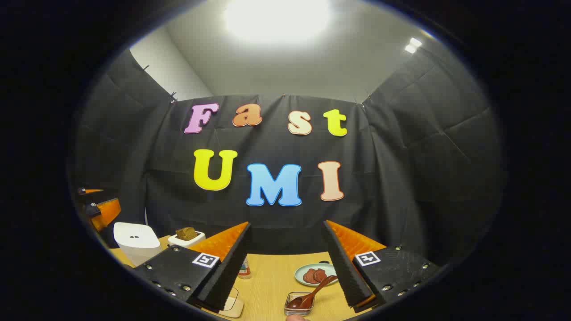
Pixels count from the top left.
Between point (205, 222) and point (229, 102), how much farther out is the latter? (Unit: cm)
Answer:
27.0 cm
Between point (379, 175) and point (245, 61), how much farther out is the latter? (Unit: cm)
Answer:
89.3 cm
Between point (187, 179) and point (231, 91), how much farther out is the latter? (Unit: cm)
Answer:
164.2 cm
depth of point (304, 159)
(Unit: cm)
Answer:
98.0 cm
For the log: distance between point (229, 102) and point (205, 222)? (Unit: cm)
Answer:
108.9 cm
dist point (379, 175) to point (245, 61)? (Unit: cm)
Answer:
256.1 cm
